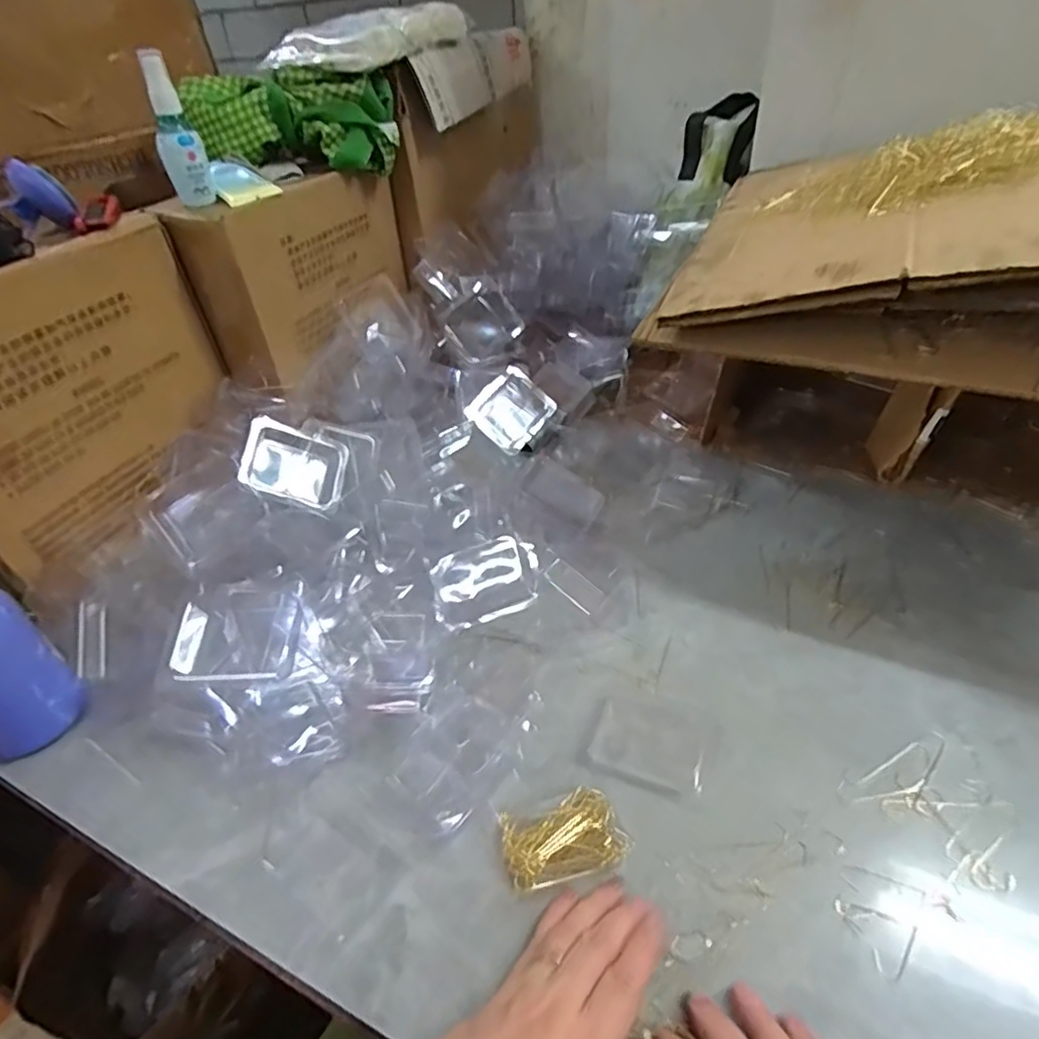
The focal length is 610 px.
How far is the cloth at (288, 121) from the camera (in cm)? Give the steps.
Edges: (183, 113), (396, 124)
True size ≈ 23.7 cm
Size in pixels = √((396 − 183)² + (124 − 113)²) = 213 px
Depth = focal length × true size ÷ size in pixels = 610 × 23.7 ÷ 213 = 67.9 cm
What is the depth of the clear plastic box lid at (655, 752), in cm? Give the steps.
Edges: (591, 726), (703, 764)
True size ≈ 8.3 cm
Size in pixels = √((703 − 591)² + (764 − 726)²) = 118 px
Depth = focal length × true size ÷ size in pixels = 610 × 8.3 ÷ 118 = 42.9 cm
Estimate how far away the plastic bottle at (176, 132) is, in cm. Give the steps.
Edges: (141, 49), (204, 207)
True size ≈ 15.8 cm
Size in pixels = √((204 − 141)² + (207 − 49)²) = 170 px
Depth = focal length × true size ÷ size in pixels = 610 × 15.8 ÷ 170 = 56.7 cm
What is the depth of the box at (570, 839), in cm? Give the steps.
Edges: (502, 859), (616, 821)
True size ≈ 7.4 cm
Size in pixels = √((616 − 502)² + (859 − 821)²) = 120 px
Depth = focal length × true size ÷ size in pixels = 610 × 7.4 ÷ 120 = 37.6 cm
